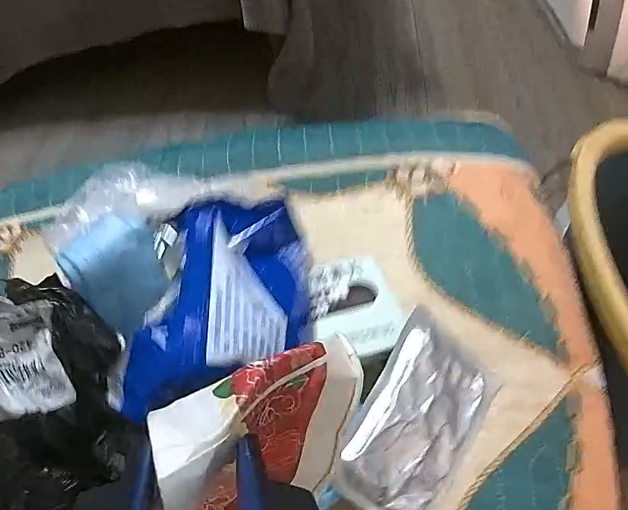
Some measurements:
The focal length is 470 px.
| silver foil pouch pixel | (415, 434) |
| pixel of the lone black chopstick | No lone black chopstick visible. |
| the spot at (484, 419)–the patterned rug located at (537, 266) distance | 4 inches. |
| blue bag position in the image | (225, 296) |
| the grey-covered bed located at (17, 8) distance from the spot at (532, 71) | 37 inches. |
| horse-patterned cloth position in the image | Not in frame. |
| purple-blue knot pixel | Not in view. |
